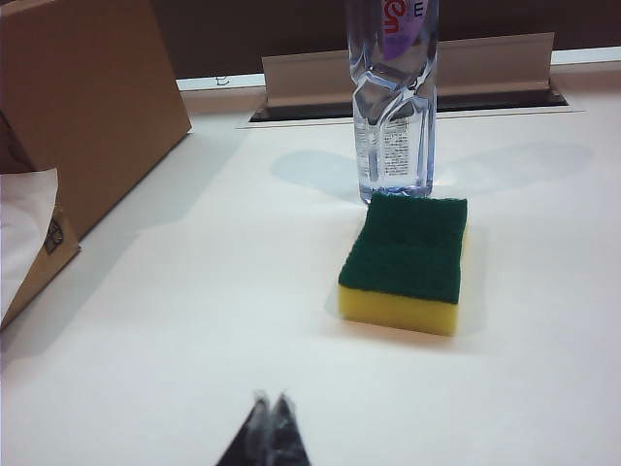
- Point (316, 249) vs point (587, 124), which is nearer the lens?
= point (316, 249)
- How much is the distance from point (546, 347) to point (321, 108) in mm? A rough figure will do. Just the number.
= 423
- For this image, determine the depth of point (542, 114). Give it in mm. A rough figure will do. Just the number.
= 477
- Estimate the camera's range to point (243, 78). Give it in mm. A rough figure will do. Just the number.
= 685
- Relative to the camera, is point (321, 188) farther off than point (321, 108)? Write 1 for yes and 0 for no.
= 0
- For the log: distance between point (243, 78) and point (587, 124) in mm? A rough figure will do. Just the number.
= 472
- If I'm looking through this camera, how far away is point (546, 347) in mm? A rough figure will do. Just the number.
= 239
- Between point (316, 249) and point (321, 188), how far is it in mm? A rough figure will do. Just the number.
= 90
